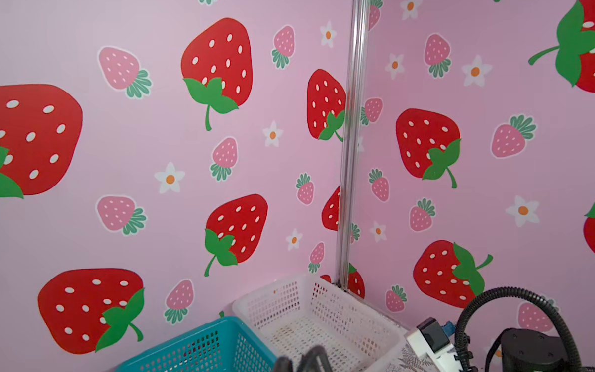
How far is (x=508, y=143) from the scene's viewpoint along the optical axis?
0.71m

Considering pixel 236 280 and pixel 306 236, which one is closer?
pixel 236 280

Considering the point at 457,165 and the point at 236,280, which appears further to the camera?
the point at 236,280

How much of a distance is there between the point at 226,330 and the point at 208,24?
61.8 cm

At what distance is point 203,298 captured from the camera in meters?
0.81

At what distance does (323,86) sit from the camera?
36.34 inches

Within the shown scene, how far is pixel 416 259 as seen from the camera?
930 mm

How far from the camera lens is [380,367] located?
65.0 centimetres

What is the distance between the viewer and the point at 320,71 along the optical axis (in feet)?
2.98

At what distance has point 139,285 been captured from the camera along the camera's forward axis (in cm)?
70.3

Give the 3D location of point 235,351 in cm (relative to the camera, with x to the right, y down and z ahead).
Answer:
(-13.8, 34.7, 75.0)

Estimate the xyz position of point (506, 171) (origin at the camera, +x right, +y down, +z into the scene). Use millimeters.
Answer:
(455, -29, 722)

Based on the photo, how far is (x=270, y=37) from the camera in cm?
78.2

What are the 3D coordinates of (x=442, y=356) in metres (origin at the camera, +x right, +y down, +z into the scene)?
(0.181, 0.199, 0.416)

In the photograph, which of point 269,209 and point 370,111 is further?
point 370,111

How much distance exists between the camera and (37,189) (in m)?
0.55

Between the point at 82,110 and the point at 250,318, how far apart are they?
1.878 ft

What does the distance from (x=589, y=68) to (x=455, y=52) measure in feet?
0.82

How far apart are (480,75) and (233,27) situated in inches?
21.57

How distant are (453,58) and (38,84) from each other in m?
0.82

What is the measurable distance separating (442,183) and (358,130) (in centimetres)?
29.2

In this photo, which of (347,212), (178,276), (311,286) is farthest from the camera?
(347,212)

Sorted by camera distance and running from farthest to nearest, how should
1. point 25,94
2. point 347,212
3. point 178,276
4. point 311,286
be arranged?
point 347,212 → point 311,286 → point 178,276 → point 25,94
